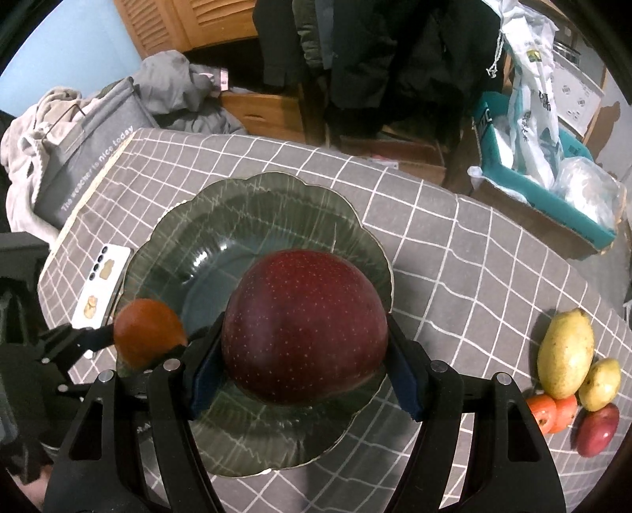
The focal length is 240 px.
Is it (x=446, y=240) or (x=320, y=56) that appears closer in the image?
(x=446, y=240)

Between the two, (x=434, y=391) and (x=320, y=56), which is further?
(x=320, y=56)

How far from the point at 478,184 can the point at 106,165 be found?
2.221ft

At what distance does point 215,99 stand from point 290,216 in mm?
763

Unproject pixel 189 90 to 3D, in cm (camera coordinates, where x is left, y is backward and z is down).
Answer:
(33.3, -52.1, -47.4)

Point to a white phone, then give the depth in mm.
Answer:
[100, 287], 234 mm

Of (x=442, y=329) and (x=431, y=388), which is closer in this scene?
(x=431, y=388)

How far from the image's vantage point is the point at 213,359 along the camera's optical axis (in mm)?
82

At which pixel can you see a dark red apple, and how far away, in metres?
(304, 327), 0.073 metres

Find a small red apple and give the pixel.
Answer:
(598,430)

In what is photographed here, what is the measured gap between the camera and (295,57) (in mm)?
372

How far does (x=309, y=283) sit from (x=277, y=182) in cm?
16.6

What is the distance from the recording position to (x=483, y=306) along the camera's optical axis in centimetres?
15.7

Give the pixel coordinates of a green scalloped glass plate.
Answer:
[177,245]

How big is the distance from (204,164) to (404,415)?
13.63 inches

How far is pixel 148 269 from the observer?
0.208m

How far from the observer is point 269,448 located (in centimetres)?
14.6

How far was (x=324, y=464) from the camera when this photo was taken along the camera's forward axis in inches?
4.84

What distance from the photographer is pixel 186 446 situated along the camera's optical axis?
41mm

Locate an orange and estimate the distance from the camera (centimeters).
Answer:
(147, 331), 14.6 centimeters

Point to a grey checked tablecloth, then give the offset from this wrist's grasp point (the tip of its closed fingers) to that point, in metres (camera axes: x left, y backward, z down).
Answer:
[454, 257], offset (-0.122, -0.047, -0.035)

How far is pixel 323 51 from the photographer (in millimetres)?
328

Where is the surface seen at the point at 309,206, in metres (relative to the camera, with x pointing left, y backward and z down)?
(-0.003, -0.196, -0.040)
